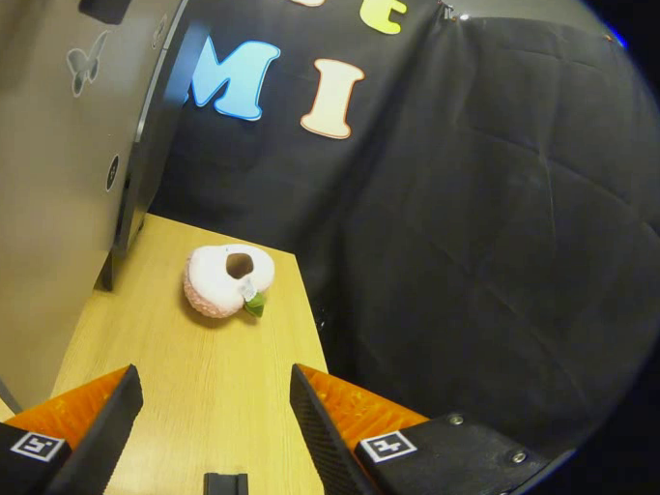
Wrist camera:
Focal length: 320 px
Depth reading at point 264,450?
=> 0.336 meters.
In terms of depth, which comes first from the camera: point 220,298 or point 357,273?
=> Point 220,298.
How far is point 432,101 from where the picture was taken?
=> 0.873 meters.
